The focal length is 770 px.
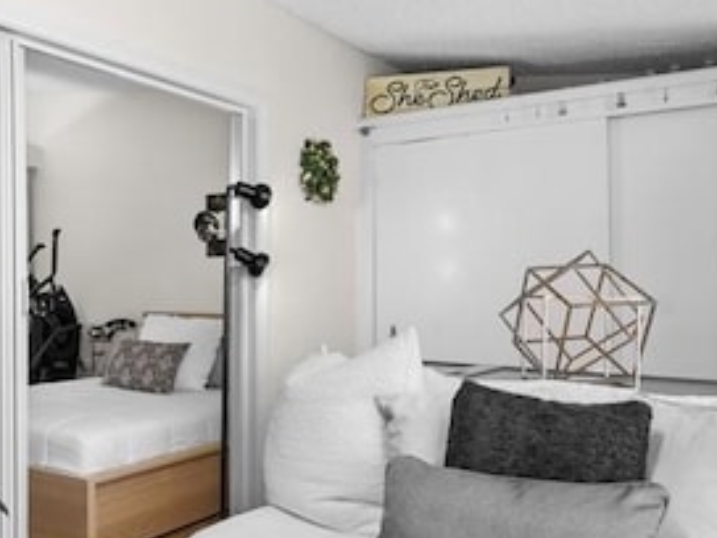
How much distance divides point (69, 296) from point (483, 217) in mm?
2540

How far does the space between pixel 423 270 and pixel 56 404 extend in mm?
2068

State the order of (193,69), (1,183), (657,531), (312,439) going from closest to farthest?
(657,531), (312,439), (1,183), (193,69)

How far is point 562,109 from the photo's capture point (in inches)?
159

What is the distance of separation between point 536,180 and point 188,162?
1.87m

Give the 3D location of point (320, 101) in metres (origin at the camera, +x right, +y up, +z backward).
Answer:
(-0.22, 0.86, -4.00)

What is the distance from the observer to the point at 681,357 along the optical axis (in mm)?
3899

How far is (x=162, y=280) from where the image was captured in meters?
4.44

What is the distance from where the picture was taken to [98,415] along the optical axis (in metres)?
3.40

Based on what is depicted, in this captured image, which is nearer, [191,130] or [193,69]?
[193,69]

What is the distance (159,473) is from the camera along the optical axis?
3456mm

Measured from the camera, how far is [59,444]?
315 cm

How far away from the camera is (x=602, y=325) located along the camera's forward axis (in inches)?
155

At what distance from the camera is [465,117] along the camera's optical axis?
4226 mm

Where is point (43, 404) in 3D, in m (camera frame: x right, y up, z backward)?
(-1.56, -0.67, -3.62)

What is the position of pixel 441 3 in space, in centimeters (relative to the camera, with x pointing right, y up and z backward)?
(35, 119, -357)

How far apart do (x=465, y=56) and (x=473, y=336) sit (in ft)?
5.06

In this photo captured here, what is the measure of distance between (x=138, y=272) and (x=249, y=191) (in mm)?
1424

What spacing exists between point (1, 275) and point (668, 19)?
3.16 metres

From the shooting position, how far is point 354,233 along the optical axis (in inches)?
172

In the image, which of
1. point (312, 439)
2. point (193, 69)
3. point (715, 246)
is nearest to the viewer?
point (312, 439)

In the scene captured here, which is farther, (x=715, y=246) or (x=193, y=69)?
(x=715, y=246)

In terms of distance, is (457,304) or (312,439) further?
(457,304)
